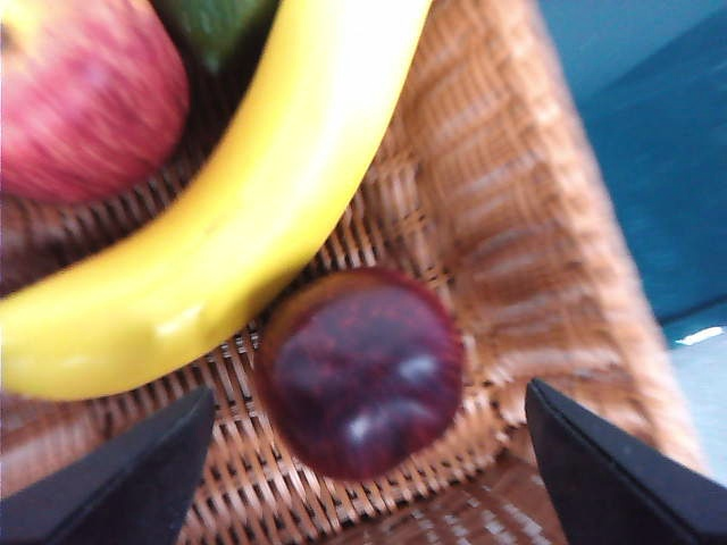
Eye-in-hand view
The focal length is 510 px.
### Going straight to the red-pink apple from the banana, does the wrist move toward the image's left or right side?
Left

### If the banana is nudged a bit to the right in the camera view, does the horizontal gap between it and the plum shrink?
Yes

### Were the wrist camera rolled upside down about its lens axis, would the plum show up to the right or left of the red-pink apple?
Left

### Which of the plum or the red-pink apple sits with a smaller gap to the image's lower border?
The plum

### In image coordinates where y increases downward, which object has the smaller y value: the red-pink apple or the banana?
The red-pink apple

